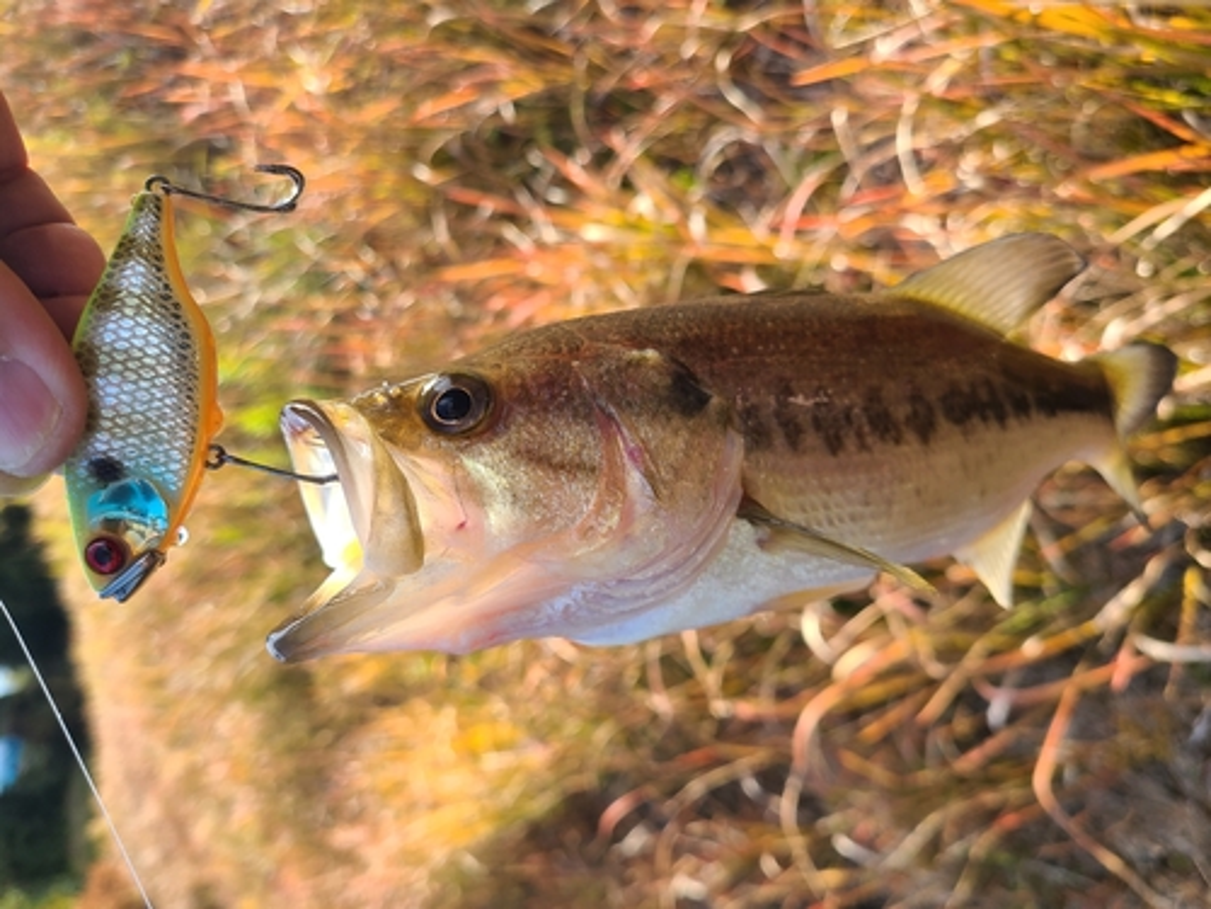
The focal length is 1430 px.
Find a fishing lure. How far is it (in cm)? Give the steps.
Location: (146, 398)
Edges: (112, 597), (180, 190)
Size in pixels = √((180 − 112)² + (597 − 190)²) = 413 px
Real size ≈ 6.5 cm
Distance = focal length × real size ÷ size in pixels = 1430 × 6.5 ÷ 413 = 22.5 cm
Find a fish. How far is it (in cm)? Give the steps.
Location: (703, 459)
Edges: (318, 539), (1175, 364)
Size in pixels = √((1175 − 318)² + (539 − 364)²) = 875 px
Real size ≈ 14.2 cm
Distance = focal length × real size ÷ size in pixels = 1430 × 14.2 ÷ 875 = 23.2 cm
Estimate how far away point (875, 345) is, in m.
0.250
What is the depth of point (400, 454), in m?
0.214
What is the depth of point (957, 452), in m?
0.255
